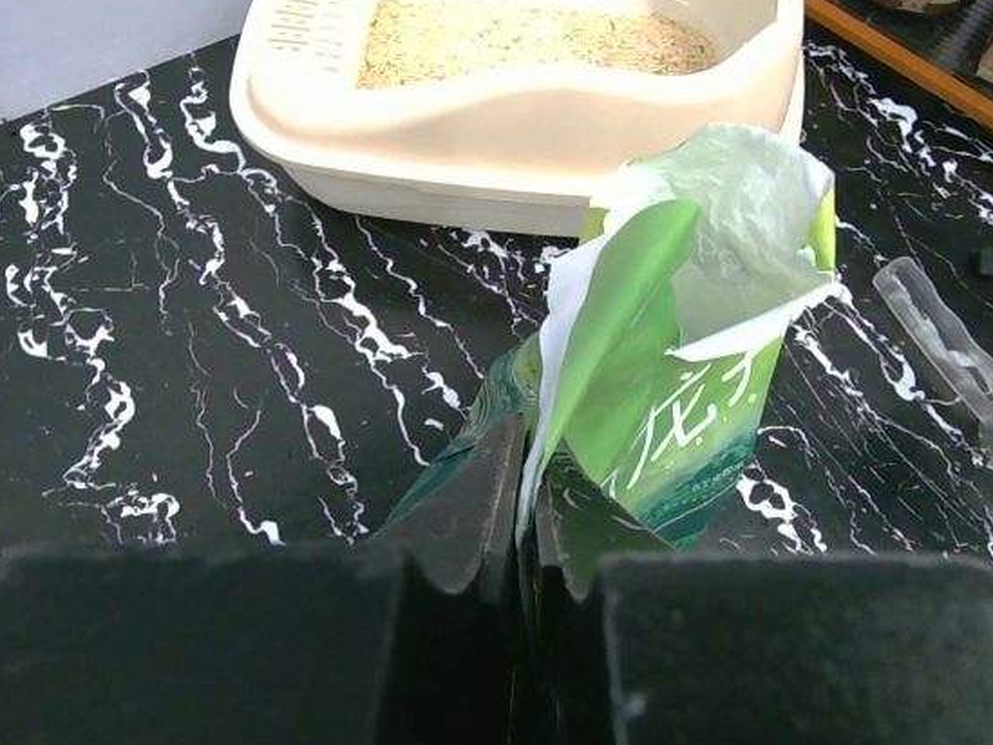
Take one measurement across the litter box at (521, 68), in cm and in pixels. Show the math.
Real size ≈ 33.6 cm
Endpoints: (234, 68), (800, 68)
Size in the image = 800 - 234 = 566 px
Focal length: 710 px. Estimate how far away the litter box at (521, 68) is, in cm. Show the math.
Depth = focal length × real size / size in the image = 710 × 33.6 / 566 = 42.1 cm
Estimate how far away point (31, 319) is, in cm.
44.6
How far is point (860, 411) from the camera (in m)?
0.444
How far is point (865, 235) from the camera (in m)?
0.506
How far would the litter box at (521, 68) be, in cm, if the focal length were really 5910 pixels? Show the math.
Depth = focal length × real size / size in the image = 5910 × 33.6 / 566 = 350.8 cm
